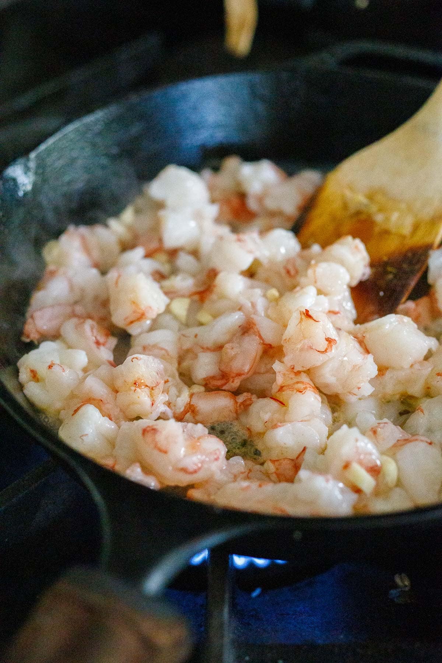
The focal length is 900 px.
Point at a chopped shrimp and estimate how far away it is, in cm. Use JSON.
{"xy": [288, 496], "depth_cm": 27.0}
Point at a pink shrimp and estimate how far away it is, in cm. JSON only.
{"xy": [214, 407], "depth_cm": 31.4}
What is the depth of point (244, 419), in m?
0.317
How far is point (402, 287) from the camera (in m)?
0.357
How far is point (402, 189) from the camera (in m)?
0.372
